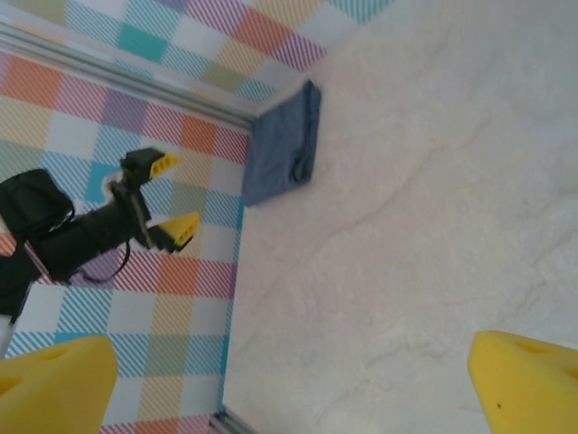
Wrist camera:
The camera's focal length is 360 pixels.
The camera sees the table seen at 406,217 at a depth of 44.0 cm.
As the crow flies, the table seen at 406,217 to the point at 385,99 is 18.4 cm.
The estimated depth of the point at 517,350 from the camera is 7.6 cm.
